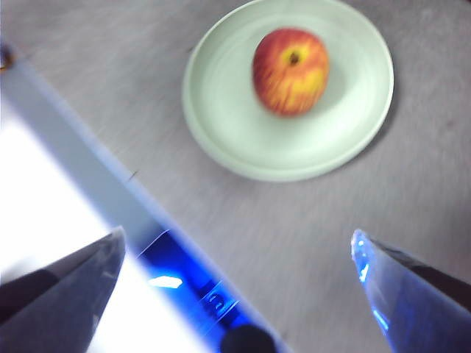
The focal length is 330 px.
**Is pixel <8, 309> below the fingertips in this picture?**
Yes.

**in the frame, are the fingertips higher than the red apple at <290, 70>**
No.

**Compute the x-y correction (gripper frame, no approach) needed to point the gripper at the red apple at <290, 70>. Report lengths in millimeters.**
Right: 41 mm, then up: 54 mm.

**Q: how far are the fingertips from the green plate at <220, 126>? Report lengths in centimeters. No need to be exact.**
23 cm.

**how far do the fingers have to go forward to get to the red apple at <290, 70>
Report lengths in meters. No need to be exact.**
0.17 m.

